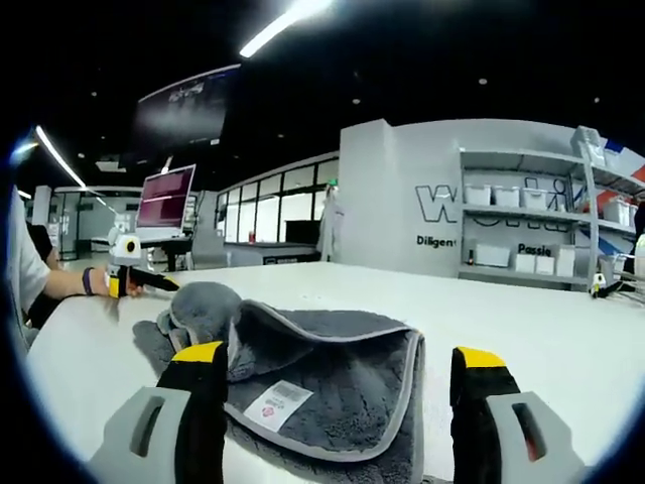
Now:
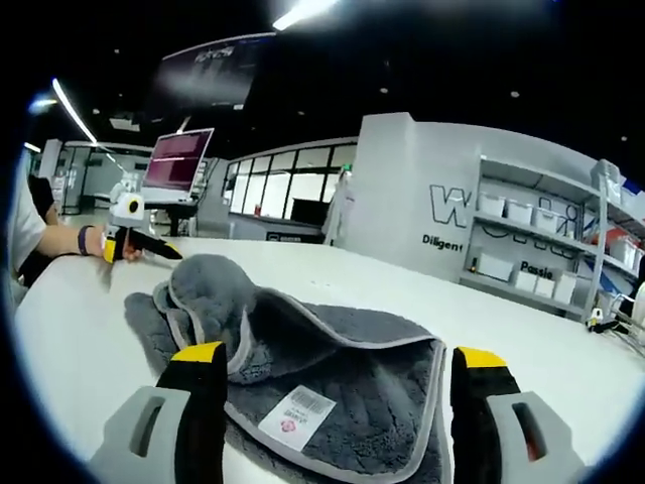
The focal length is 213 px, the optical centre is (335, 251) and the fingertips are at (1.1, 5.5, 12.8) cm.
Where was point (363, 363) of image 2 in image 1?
[339, 357]
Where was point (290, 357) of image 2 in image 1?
[272, 357]
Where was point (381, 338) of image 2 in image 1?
[351, 332]
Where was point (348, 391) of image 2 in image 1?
[325, 383]
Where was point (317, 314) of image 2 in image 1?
[289, 317]
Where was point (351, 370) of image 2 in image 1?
[328, 365]
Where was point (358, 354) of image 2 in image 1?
[333, 349]
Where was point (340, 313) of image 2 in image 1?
[312, 315]
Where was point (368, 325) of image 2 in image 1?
[339, 323]
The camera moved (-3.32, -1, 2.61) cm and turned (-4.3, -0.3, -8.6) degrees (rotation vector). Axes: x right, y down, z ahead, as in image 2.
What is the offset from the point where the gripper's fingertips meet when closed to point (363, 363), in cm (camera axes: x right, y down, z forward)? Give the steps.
Same point in image 1: (339, 357)
Lens distortion: too large to triangulate
Depth by eye ≈ 16.9 cm
Right of the camera ≈ 2.5 cm
Down from the camera ≈ 10.0 cm
Offset = (right, down, depth) - fingertips = (2.5, 10.0, 16.9) - (1.1, 5.5, 12.8) = (1.4, 4.5, 4.1) cm
Between the fingers? no
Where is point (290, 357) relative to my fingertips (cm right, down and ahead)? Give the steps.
Same point in image 1: (272, 357)
Lens distortion: significant, but it mostly cancels in the depth
With the camera's turn undone = (272, 357) rotated by (4.3, 0.3, 8.6) degrees = (262, 328)
Disparity in y = 328 - 357 = -29 px
Pixels from centre = 328 - 251 = 77 px
Depth = (focal length · move down - pixels from centre · move ahead) / disparity = (213 · (-1) - 77 · 2.61) / (-29) = (-213 - 200.97) / (-29) = -413.97 / (-29) = 14.3 cm
Right of the camera ≈ -3.3 cm
Down from the camera ≈ 8.0 cm
Offset = (right, down, depth) - fingertips = (-3.3, 8.0, 14.3) - (1.1, 5.5, 12.8) = (-4.4, 2.5, 1.5) cm
Between the fingers? no
